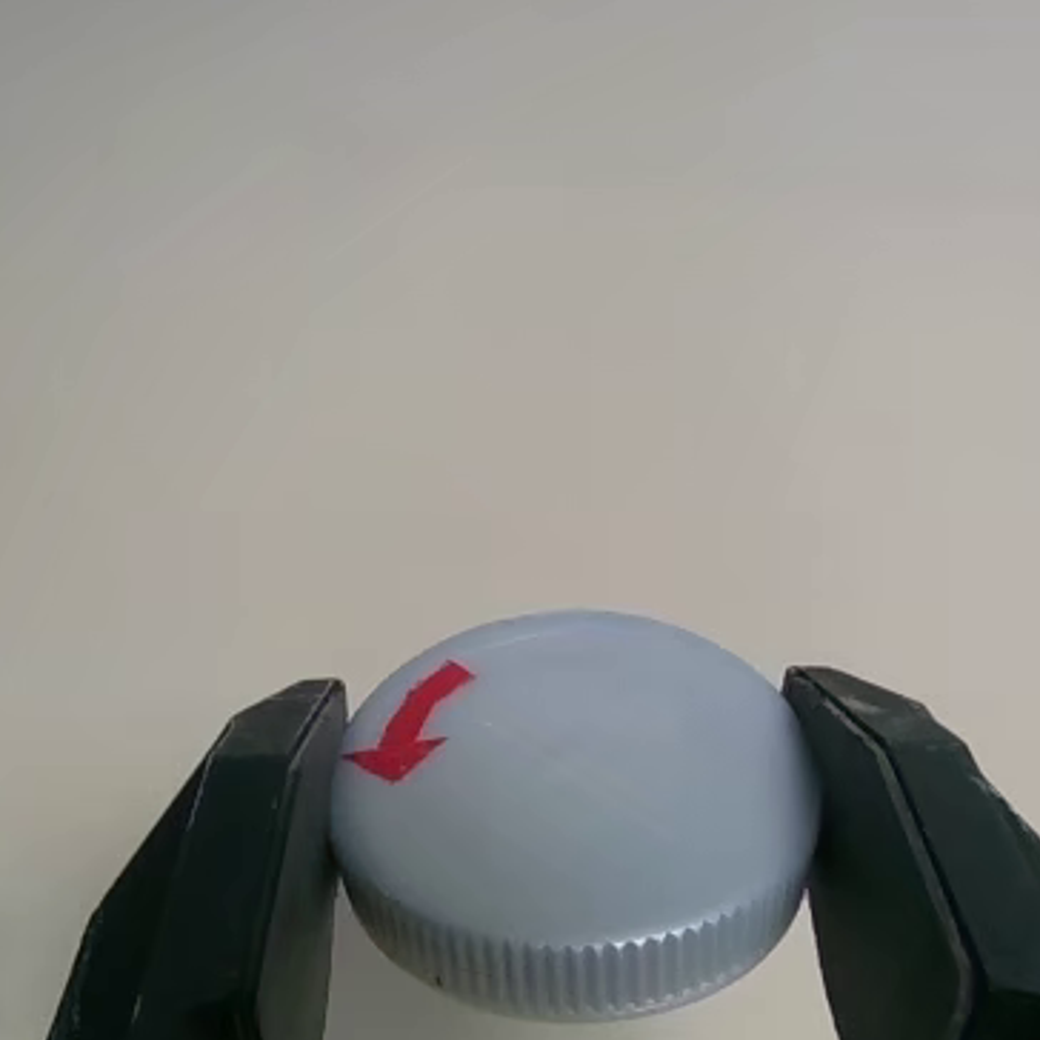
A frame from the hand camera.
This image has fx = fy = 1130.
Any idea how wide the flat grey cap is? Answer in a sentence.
To grasp the flat grey cap, the gripper must open about 4.8 centimetres.
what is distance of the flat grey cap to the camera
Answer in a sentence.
From the viewpoint of this photo, the flat grey cap is 10.9 centimetres away.
